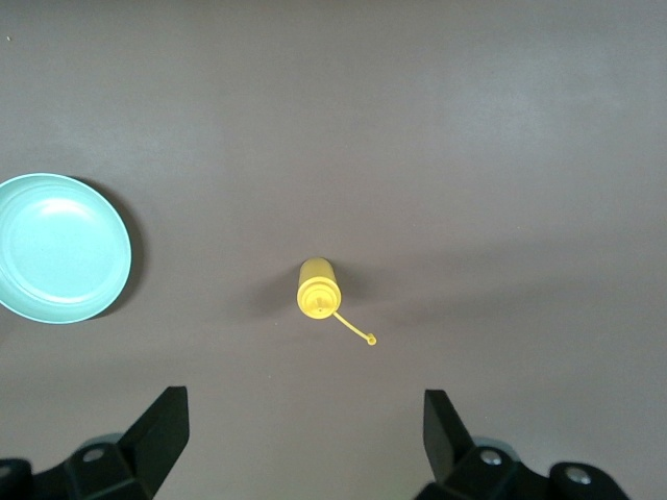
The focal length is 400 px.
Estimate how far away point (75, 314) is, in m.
0.539
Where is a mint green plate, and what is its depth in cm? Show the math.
Position in the image: (66, 252)
Edges: (65, 177), (65, 322)
Apparent span = 322 - 177 = 145 px
Real span ≈ 19.3 cm
Distance = focal length · real span / apparent span = 400 · 19.3 / 145 = 53.2 cm
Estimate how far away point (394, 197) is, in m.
0.565
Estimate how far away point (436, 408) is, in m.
0.131
